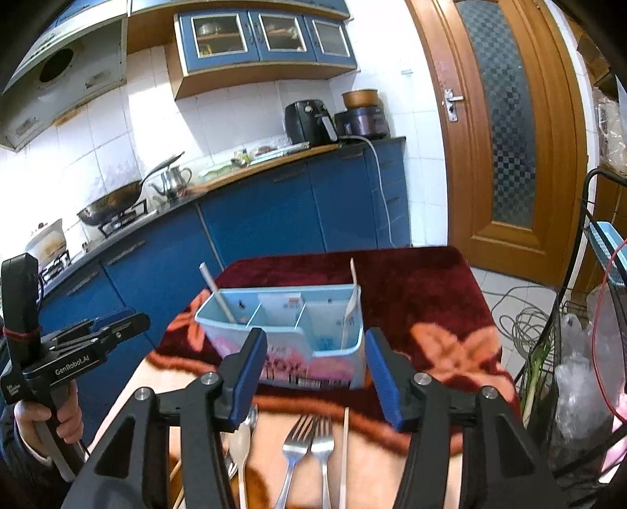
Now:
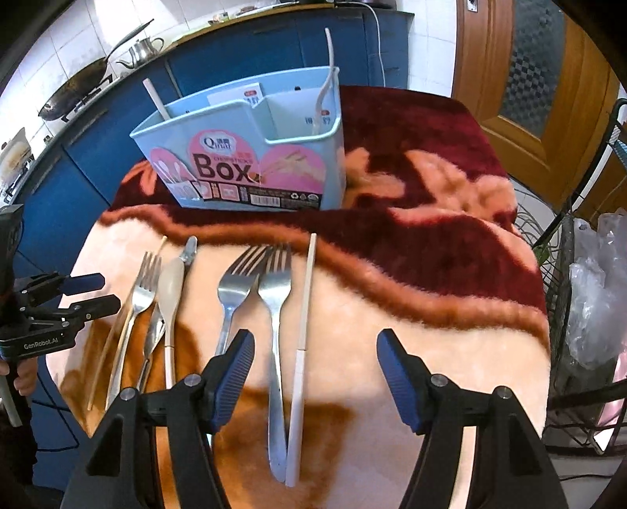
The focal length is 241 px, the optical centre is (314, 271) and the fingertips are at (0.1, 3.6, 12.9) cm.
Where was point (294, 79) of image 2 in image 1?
[328, 293]
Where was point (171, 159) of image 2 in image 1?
[234, 347]
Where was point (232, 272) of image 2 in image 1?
[291, 437]
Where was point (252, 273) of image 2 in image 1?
[306, 438]
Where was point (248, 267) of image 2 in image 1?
[303, 433]
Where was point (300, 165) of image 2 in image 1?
[336, 365]
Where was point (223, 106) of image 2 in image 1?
[283, 332]
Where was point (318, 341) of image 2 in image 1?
[353, 478]
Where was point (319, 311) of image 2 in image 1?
[353, 459]
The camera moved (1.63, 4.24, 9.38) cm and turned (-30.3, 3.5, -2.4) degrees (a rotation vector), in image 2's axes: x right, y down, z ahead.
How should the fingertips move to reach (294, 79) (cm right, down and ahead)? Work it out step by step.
Match in image 1: (328, 293)
Lens distortion: too large to triangulate
Estimated depth ~ 14.5 cm
Right of the camera ~ -1.5 cm
Down from the camera ~ -15.3 cm
From the fingertips = (right, down, depth) - fingertips = (-1.5, -15.3, 14.5) - (0.1, 3.6, 12.9) = (-1.6, -18.9, 1.6) cm
Between the fingers? no
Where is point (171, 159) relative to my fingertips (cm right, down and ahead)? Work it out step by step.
Match in image 1: (234, 347)
Lens distortion: too large to triangulate
Estimated depth ~ 16.9 cm
Right of the camera ~ -12.6 cm
Down from the camera ~ -9.9 cm
From the fingertips = (right, down, depth) - fingertips = (-12.6, -9.9, 16.9) - (0.1, 3.6, 12.9) = (-12.7, -13.5, 4.0) cm
Between the fingers? no
